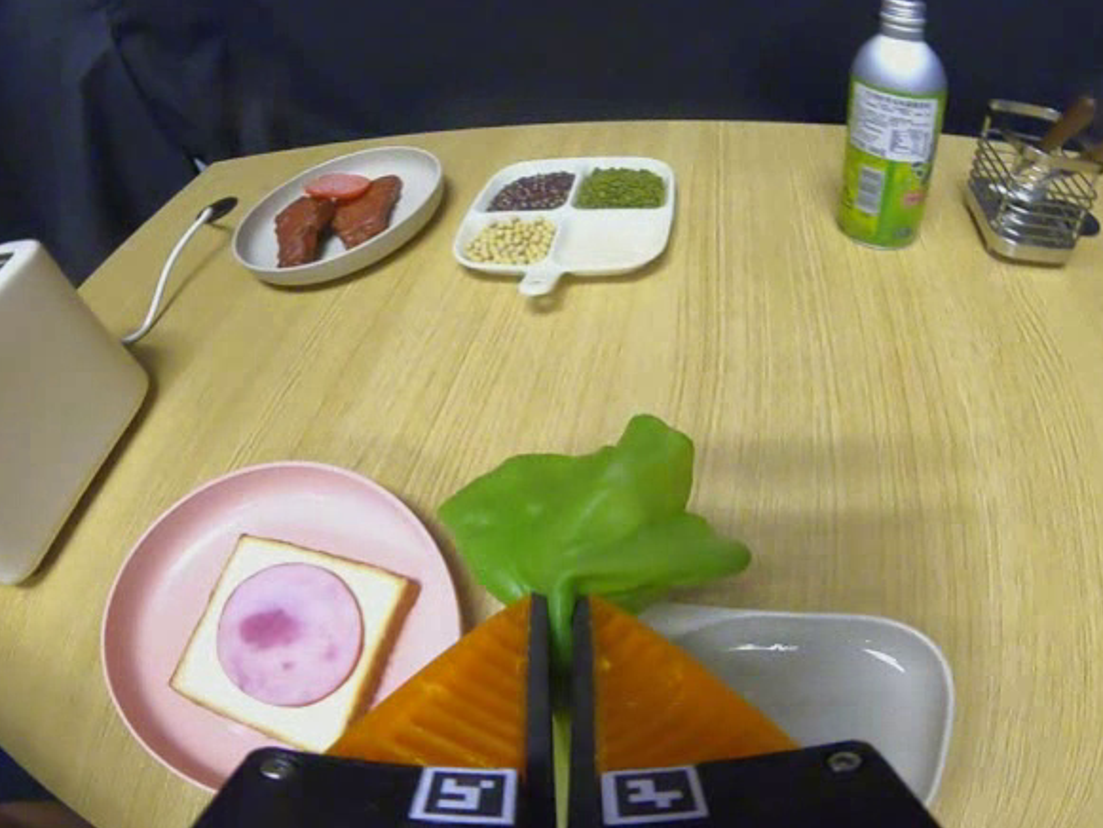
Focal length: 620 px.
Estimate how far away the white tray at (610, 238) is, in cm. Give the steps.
True size ≈ 16.1 cm
Opposite edges: (456, 233), (672, 218)
Apparent size = √((672 − 456)² + (233 − 218)²) = 217 px
Depth = focal length × true size ÷ apparent size = 620 × 16.1 ÷ 217 = 46.0 cm
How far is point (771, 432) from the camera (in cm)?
29.7
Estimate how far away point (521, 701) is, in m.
0.10
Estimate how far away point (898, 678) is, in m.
0.18
